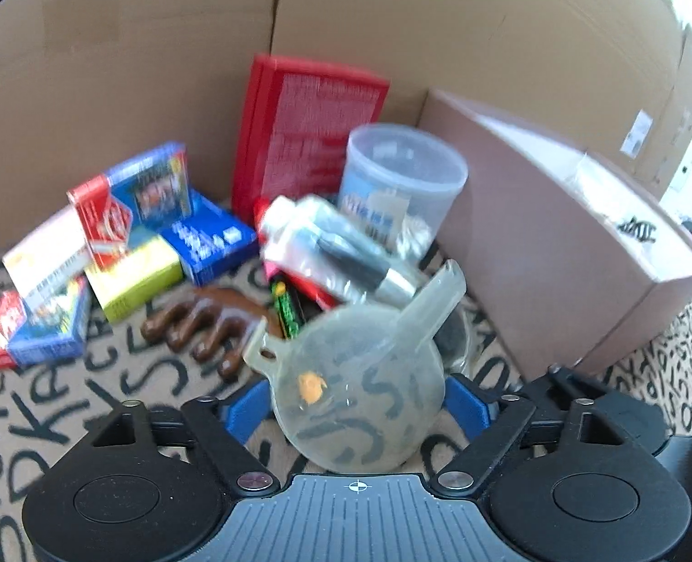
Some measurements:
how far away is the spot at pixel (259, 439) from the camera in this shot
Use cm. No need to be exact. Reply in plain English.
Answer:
Around 16 cm.
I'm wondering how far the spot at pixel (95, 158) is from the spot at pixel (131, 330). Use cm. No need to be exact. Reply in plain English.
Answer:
~17 cm
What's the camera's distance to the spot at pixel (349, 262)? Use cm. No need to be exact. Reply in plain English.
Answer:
21 cm.
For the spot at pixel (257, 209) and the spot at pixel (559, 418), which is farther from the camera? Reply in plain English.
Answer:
My answer is the spot at pixel (257, 209).
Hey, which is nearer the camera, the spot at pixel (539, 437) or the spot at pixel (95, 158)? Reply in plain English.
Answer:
The spot at pixel (539, 437) is in front.
